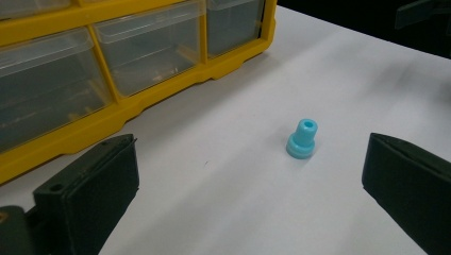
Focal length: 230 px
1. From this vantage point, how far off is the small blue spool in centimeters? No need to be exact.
22
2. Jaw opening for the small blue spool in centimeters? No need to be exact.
2
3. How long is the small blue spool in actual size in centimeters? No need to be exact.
4
